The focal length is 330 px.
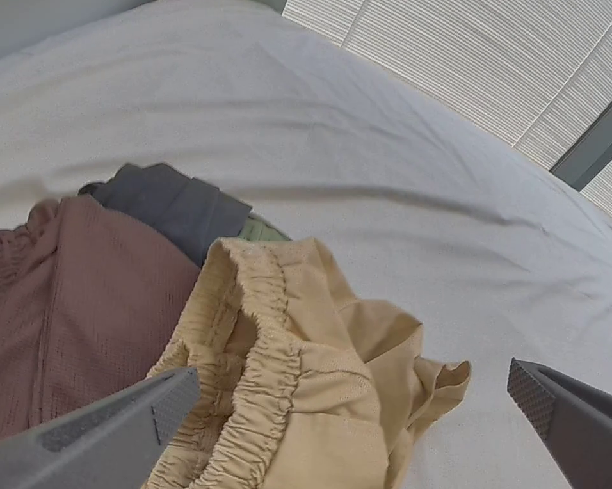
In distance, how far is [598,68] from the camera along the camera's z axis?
85.4 centimetres

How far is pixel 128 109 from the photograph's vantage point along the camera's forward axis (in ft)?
1.295

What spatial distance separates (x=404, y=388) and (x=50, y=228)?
0.908 ft

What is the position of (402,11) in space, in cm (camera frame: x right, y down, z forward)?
(31.1, -77.8, 90.6)

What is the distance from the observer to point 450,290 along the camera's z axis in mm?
430

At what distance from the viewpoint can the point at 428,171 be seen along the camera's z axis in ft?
2.016

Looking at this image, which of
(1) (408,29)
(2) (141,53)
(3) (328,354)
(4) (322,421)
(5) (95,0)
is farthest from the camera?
(1) (408,29)

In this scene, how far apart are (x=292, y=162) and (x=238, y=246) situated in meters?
0.259

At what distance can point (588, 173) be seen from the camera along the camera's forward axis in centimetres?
104.2

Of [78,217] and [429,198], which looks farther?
[429,198]

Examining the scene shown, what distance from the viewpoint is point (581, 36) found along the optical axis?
0.794m

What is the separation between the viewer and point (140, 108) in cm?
40.5

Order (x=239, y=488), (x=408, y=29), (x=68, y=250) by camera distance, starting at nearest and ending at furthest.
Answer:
(x=239, y=488)
(x=68, y=250)
(x=408, y=29)

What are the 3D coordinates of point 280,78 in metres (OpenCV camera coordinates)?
(-0.057, -0.330, 0.612)

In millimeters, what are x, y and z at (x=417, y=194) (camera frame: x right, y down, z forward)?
(190, -83, 538)

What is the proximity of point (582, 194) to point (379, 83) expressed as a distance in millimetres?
1069

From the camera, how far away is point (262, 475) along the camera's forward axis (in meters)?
0.137

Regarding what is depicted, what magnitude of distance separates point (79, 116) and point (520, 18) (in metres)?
1.274

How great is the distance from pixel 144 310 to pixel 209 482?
0.423ft

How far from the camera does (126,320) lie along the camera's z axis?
20.9 cm

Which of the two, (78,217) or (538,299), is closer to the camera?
(78,217)

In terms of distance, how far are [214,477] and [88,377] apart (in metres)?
0.103

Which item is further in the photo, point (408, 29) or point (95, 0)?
point (408, 29)
